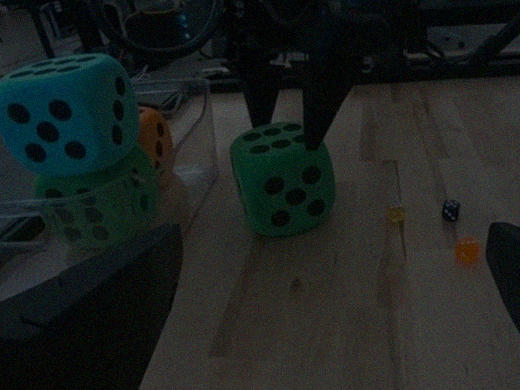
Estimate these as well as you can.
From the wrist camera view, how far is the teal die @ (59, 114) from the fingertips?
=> 0.278 metres.
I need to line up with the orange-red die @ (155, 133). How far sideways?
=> Left 0.168 metres.
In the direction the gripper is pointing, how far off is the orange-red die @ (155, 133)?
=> 0.349 metres.
